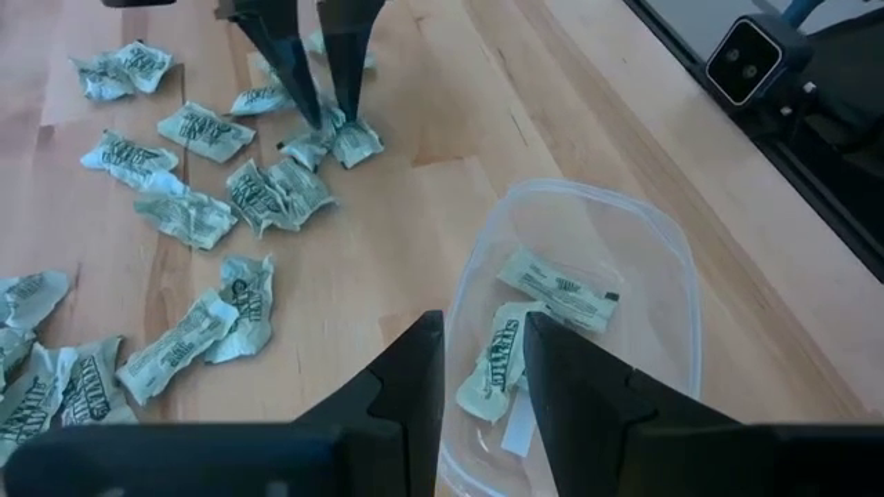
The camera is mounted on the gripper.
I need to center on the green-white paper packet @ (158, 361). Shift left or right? Left
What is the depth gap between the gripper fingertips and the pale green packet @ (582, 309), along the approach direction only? 10.6 cm
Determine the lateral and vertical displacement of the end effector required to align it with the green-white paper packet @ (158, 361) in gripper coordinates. 14.0 cm left; 5.9 cm down
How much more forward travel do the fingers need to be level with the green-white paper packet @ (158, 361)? 7.4 cm
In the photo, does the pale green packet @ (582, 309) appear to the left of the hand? No
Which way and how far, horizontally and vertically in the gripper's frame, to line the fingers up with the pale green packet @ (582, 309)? 5.8 cm right; 4.9 cm down
